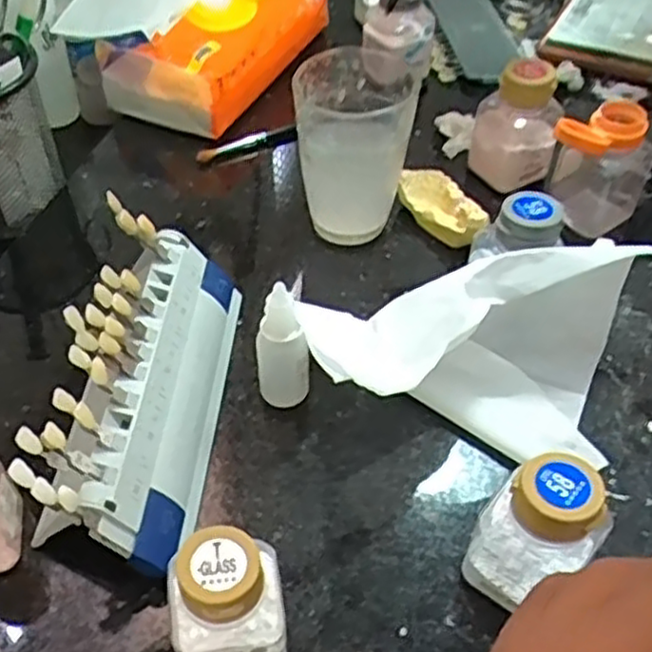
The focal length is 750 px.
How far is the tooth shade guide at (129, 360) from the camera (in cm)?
35.6
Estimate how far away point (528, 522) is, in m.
0.274
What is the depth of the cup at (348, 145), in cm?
43.3
